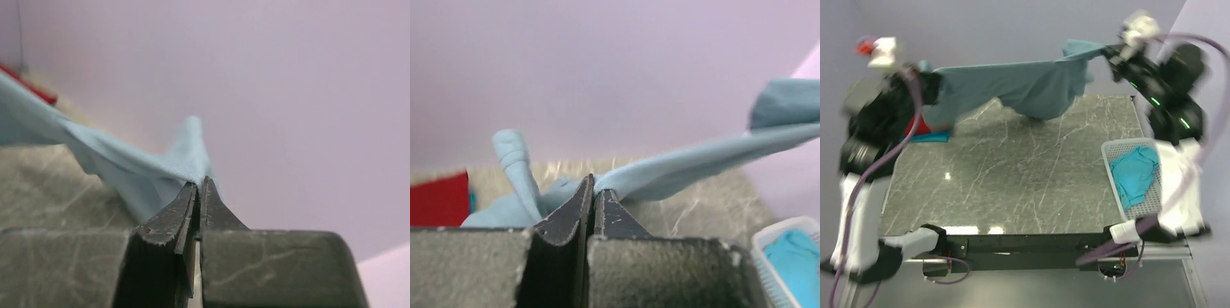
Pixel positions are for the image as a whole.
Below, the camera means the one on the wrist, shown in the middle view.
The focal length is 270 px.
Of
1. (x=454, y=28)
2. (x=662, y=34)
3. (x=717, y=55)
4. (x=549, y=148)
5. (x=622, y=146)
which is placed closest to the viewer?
(x=454, y=28)

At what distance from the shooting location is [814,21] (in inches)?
28.19

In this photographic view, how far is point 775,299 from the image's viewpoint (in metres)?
0.65

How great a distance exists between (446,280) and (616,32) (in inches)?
24.18

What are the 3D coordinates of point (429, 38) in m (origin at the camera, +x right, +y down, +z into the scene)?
(-0.341, -0.213, 0.478)

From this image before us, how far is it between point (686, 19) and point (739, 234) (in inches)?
24.90

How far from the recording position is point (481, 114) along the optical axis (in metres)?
0.63

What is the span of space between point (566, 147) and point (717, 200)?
0.52 meters

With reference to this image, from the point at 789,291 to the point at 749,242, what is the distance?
0.683ft

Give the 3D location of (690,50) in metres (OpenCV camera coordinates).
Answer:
(0.187, -0.259, 0.666)

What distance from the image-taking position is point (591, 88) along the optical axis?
0.67 metres

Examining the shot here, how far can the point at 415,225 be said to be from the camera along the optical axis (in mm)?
536

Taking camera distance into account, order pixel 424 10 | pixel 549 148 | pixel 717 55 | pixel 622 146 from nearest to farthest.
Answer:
pixel 424 10, pixel 717 55, pixel 549 148, pixel 622 146

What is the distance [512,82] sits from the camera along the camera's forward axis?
1.933ft

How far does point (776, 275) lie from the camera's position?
0.63 metres

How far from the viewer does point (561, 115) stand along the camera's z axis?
699 millimetres

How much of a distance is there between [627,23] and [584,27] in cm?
9.4

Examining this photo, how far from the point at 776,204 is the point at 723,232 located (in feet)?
0.81

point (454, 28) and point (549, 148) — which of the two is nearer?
point (454, 28)

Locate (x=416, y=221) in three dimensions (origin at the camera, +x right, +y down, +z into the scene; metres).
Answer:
(-0.414, 0.141, 0.543)

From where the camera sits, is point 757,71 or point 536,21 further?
point 757,71

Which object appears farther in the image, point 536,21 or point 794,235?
point 794,235

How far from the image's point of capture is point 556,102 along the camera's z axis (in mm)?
664
